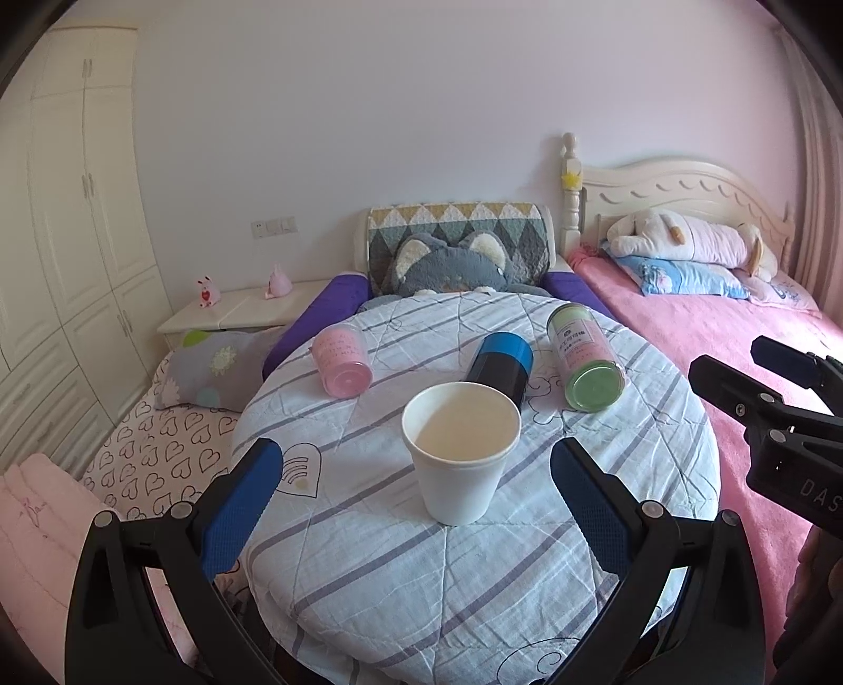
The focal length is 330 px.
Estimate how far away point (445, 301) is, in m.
0.552
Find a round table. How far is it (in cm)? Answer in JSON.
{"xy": [369, 596], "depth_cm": 17.0}
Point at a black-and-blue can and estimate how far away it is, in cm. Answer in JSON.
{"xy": [499, 369], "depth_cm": 28.6}
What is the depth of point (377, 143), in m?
1.114
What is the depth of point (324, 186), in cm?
122.7
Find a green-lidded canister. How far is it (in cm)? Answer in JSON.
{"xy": [584, 357], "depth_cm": 28.3}
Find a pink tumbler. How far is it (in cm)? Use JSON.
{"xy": [341, 360], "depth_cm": 33.6}
